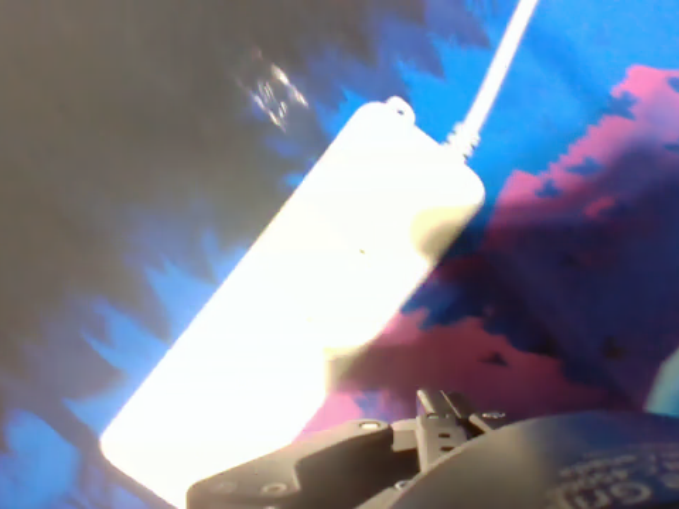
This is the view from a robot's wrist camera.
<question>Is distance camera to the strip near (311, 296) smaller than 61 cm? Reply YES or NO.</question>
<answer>YES</answer>
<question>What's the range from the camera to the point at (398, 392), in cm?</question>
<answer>Roughly 34.1 cm.</answer>
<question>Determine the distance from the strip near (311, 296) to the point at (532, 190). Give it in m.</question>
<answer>Just about 0.124 m.</answer>
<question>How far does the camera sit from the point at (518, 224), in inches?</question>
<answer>Looks like 12.9 in.</answer>
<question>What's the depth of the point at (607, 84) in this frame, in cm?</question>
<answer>Around 31.6 cm.</answer>
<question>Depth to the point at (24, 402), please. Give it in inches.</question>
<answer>The depth is 13.4 in.</answer>
